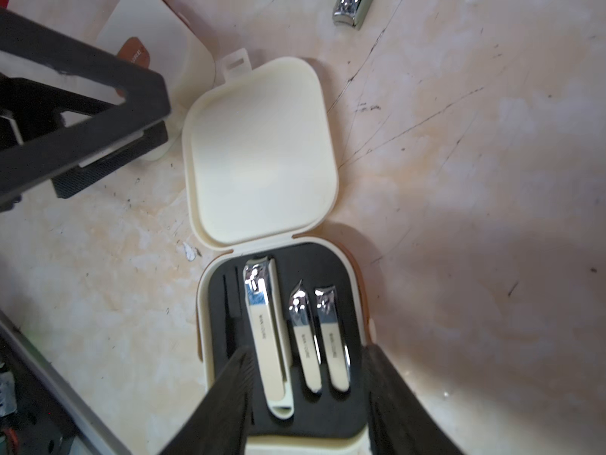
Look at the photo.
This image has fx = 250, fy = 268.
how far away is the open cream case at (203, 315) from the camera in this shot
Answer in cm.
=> 17.2 cm
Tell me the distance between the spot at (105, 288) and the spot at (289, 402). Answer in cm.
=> 19.2 cm
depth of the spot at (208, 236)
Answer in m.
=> 0.191 m
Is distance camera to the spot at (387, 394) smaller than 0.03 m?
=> No
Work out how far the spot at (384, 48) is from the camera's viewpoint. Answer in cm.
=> 16.2 cm
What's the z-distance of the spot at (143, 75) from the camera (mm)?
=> 106 mm
